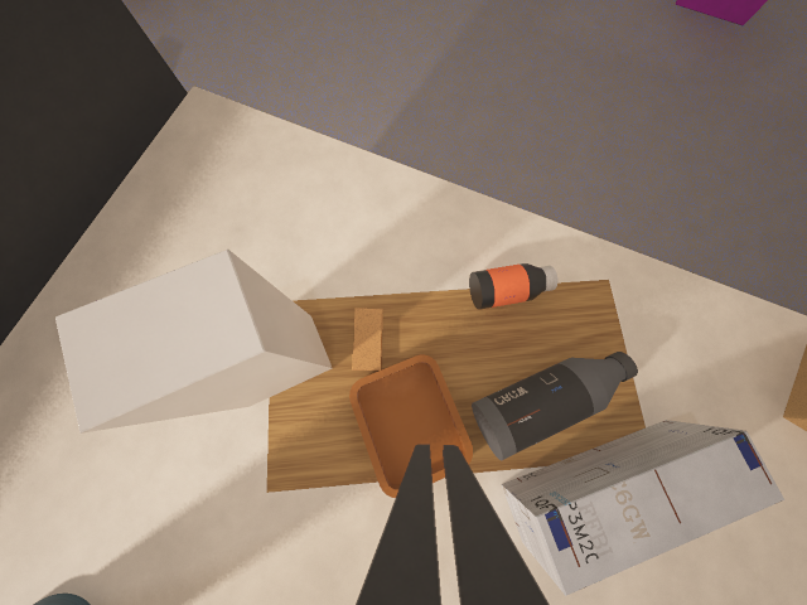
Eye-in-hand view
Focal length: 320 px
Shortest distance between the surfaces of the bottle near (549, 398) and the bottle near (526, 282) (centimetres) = 7.5
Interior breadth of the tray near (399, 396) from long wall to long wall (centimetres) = 8.7
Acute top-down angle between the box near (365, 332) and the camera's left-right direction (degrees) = 89
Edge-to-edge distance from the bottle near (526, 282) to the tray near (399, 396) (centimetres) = 7.9
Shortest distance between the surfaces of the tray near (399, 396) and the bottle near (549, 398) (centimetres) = 1.8
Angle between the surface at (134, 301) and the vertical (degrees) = 90
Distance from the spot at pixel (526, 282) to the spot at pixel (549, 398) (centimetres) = 12.4
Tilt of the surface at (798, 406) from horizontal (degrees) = 90
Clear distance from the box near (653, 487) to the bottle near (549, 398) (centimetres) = 3.2
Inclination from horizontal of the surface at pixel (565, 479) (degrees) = 90
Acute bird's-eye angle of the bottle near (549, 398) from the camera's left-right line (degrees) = 23
